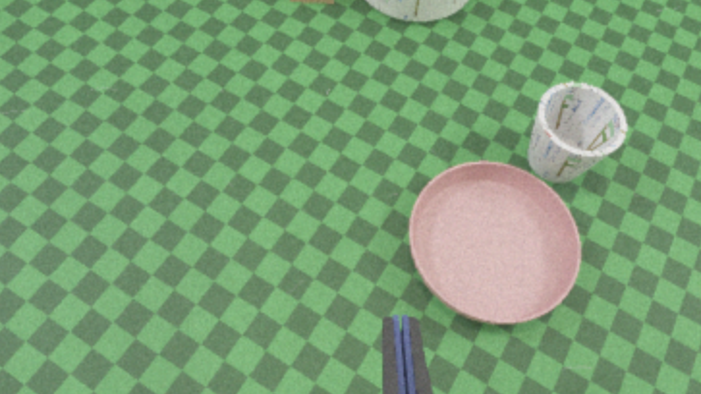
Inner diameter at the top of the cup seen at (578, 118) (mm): 41 mm
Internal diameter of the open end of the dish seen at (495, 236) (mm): 88 mm
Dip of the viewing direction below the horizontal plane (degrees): 64 degrees
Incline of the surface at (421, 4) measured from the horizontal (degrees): 90 degrees
